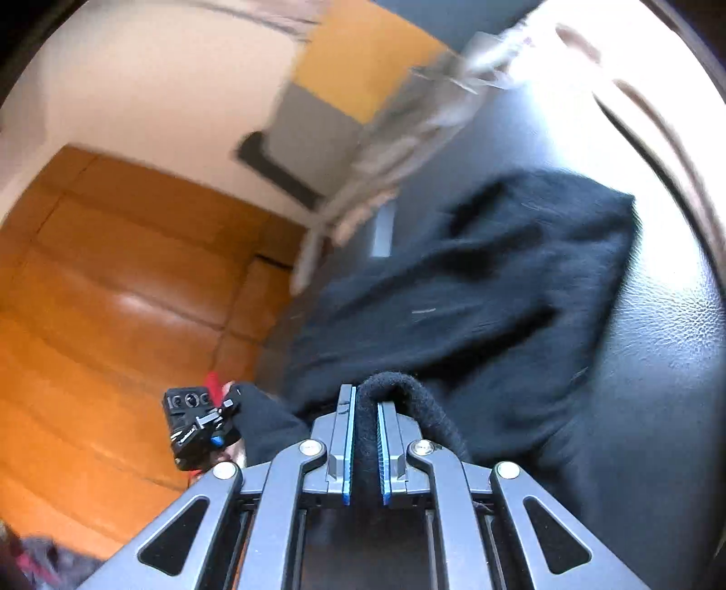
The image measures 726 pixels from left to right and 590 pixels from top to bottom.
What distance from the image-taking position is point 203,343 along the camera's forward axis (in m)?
1.10

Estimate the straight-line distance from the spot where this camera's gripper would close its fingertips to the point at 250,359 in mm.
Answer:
1204

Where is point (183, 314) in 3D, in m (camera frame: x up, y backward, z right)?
(0.013, -1.089, -0.816)

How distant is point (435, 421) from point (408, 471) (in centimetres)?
3.0

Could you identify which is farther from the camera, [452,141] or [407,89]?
[407,89]

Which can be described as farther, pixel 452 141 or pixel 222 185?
pixel 222 185

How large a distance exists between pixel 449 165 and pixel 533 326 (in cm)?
22.8

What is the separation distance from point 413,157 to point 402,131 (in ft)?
0.34

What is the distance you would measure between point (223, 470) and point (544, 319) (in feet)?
0.52

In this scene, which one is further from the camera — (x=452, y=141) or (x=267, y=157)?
(x=267, y=157)

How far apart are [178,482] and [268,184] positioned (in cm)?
152.6

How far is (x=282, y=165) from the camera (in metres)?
1.00

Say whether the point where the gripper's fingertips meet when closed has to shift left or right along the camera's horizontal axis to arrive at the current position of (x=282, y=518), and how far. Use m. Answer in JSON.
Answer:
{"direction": "left", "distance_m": 0.020}

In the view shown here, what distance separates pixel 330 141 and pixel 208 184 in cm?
93.7

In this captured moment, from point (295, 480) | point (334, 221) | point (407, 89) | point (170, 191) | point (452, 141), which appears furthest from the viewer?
point (170, 191)

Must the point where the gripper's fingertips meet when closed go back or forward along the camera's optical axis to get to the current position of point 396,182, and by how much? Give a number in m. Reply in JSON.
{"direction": "forward", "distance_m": 0.507}

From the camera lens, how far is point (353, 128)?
774mm

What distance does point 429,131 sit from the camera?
51.6 cm

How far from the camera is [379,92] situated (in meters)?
0.64

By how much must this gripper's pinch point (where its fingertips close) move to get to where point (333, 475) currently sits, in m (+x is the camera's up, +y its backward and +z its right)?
(-0.009, 0.058, -0.009)

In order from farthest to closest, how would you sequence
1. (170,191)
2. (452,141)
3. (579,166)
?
(170,191) > (452,141) > (579,166)

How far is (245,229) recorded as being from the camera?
55.00 inches

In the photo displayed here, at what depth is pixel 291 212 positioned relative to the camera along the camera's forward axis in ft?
5.09

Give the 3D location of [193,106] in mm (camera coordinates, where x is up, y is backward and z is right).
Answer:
(1015, -865, -807)

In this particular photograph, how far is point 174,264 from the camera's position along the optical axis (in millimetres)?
1125

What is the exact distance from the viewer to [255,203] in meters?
1.49

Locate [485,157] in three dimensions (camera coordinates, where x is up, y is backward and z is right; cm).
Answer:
(15.4, -21.9, 11.9)
